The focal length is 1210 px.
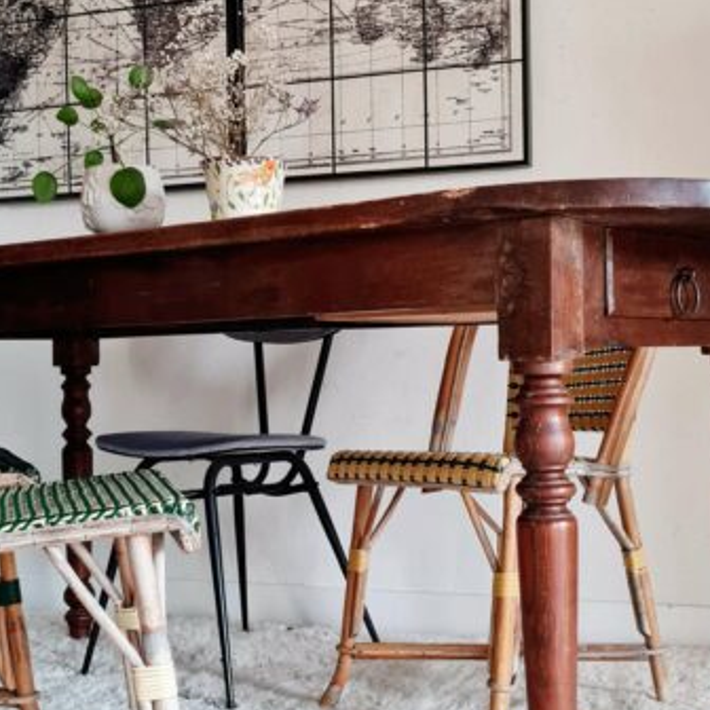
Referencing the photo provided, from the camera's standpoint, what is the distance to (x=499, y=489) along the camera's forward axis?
1.96m

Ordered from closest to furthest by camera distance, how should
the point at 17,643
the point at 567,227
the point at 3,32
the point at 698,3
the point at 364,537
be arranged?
the point at 567,227
the point at 17,643
the point at 364,537
the point at 698,3
the point at 3,32

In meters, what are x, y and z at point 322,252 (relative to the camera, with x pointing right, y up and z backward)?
(-0.04, 0.14, -1.61)

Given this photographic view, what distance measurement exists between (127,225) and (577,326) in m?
1.06

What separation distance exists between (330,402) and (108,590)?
1512 mm

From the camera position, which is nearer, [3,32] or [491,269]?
[491,269]

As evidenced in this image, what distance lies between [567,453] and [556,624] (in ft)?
0.66

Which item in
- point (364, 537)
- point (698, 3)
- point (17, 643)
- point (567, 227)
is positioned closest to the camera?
point (567, 227)

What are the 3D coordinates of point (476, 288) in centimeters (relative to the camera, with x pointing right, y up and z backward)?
(15, 8, -148)

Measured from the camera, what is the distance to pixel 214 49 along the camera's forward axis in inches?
121

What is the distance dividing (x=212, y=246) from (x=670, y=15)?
1515mm

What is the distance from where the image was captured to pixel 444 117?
288 centimetres

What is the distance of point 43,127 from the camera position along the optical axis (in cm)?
323

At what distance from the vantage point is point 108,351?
321 centimetres

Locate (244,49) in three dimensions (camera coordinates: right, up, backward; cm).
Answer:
(-27, 76, -299)

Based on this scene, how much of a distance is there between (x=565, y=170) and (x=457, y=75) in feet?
1.11

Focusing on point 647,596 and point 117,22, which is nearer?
point 647,596

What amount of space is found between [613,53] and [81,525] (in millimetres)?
1886

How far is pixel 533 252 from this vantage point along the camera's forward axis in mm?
1433

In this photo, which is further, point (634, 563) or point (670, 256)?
point (634, 563)

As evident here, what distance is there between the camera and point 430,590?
2.93 meters

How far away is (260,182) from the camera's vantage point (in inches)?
82.6

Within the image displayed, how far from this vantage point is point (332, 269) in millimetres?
1598
